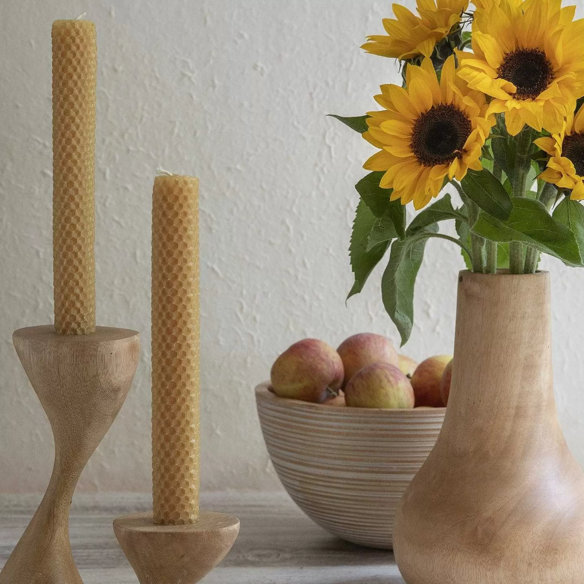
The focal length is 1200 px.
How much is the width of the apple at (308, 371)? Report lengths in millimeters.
64mm
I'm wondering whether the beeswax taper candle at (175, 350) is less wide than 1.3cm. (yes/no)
no
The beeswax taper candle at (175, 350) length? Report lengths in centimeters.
22.6cm
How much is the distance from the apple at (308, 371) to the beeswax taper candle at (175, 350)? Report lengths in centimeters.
28.7cm
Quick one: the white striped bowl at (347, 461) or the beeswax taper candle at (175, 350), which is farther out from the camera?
the white striped bowl
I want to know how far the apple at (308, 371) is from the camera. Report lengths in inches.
41.4in
